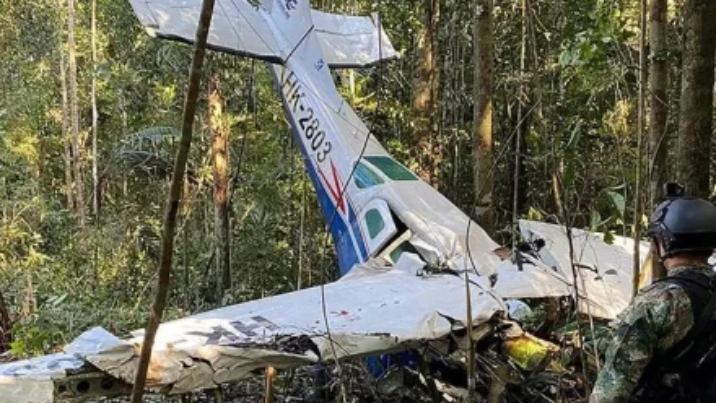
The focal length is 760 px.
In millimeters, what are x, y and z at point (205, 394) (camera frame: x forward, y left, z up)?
(6043, 1198, -1517)

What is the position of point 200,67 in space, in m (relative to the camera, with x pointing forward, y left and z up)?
(2.94, 0.61, 0.52)

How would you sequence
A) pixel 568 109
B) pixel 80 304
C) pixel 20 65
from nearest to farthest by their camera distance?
pixel 80 304, pixel 568 109, pixel 20 65

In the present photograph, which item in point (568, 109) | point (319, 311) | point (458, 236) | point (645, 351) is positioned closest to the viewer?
point (645, 351)

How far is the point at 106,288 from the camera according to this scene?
12849 mm

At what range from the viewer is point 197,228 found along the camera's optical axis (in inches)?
642

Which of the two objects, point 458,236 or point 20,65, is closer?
point 458,236

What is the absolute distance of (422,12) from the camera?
11.9 meters

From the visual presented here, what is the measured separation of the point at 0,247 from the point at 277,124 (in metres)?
5.31

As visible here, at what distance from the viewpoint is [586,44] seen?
15.2 ft

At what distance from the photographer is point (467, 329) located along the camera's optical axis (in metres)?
4.94

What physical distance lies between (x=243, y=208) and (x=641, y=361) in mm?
12703

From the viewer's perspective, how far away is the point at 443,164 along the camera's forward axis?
1246 cm

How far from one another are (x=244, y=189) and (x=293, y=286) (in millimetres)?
2750

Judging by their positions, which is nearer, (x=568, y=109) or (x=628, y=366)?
(x=628, y=366)

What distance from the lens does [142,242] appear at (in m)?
16.1

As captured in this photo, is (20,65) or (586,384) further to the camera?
(20,65)

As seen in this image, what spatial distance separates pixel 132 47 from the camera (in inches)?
656

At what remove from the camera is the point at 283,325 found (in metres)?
5.08

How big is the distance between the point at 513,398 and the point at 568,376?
44 centimetres

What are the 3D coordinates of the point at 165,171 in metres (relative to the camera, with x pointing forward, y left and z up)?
(14.76, 3.73, 0.58)

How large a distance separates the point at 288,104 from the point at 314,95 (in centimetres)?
55

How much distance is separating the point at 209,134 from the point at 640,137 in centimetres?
1060
